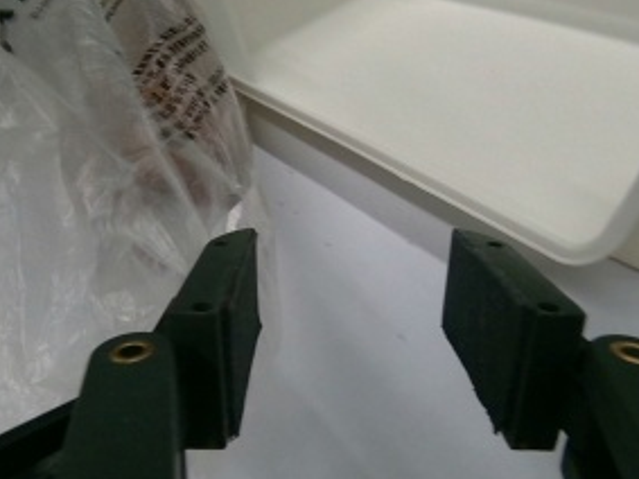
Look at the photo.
Q: Need depth of pixel [522, 114] from the camera.
A: Approx. 24.4 cm.
Q: Judging from the image, how far is pixel [305, 213] from pixel [493, 32]?
A: Approx. 17.9 cm.
Q: Order pixel [305, 213] and pixel [466, 270] by distance to the camera: which is closest?
A: Pixel [466, 270].
